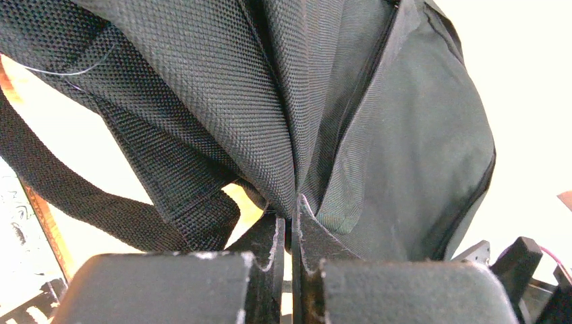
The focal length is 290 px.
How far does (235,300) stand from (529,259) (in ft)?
0.784

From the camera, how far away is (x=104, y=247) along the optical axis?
192 mm

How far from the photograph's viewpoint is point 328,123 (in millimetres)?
228

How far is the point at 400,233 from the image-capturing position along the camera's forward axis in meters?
0.310

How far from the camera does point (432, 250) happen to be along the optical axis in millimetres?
328

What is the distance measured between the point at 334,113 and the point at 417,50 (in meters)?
0.153

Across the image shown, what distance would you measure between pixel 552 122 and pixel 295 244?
0.667 metres

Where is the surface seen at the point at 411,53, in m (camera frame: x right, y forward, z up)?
(0.128, 0.309, 0.119)

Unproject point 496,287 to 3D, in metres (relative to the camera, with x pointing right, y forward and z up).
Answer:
(0.023, 0.033, -0.014)

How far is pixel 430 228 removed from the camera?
0.325 meters

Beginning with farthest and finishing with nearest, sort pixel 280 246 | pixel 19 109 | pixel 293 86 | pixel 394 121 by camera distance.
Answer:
pixel 394 121, pixel 19 109, pixel 293 86, pixel 280 246

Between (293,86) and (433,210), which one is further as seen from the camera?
(433,210)

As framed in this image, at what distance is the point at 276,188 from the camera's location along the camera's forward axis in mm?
108

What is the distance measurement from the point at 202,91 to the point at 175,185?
0.038 m

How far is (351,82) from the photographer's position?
0.802ft

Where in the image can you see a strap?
[81,196]

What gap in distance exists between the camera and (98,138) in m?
0.185

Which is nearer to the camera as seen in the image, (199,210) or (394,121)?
(199,210)
